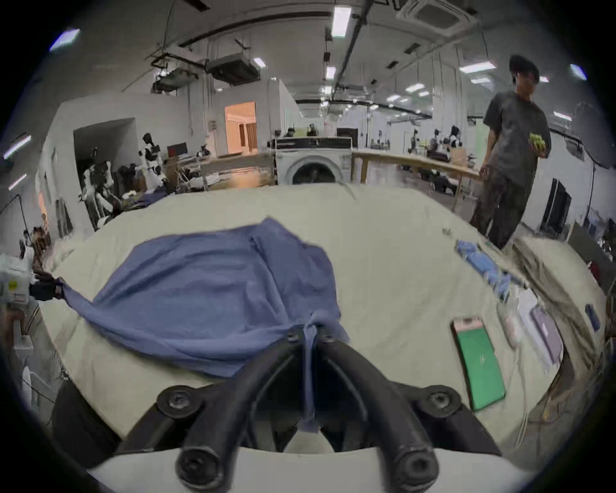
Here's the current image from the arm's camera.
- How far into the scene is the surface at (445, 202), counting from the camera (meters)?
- 2.750 meters
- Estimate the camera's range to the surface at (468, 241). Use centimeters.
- 45.7 centimeters
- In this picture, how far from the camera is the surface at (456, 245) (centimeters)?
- 44.0 centimeters
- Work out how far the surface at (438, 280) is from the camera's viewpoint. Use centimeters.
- 32.8 centimeters
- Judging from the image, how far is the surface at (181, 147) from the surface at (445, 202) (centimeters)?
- 688.4 centimeters
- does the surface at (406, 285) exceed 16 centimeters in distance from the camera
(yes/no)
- Yes
